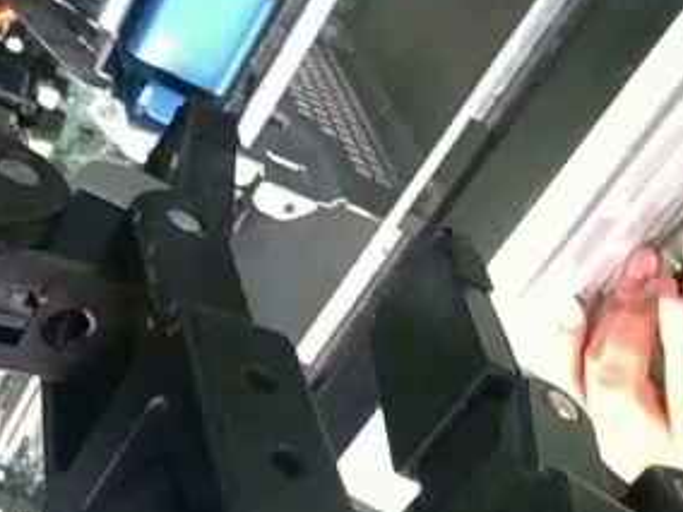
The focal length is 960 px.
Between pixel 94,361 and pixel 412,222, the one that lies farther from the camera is pixel 412,222.
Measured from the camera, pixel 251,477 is 7.4 cm away.
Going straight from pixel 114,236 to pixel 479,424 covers 5.1 cm.
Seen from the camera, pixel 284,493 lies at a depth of 7.5 cm.
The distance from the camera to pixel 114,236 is 11.0 cm.
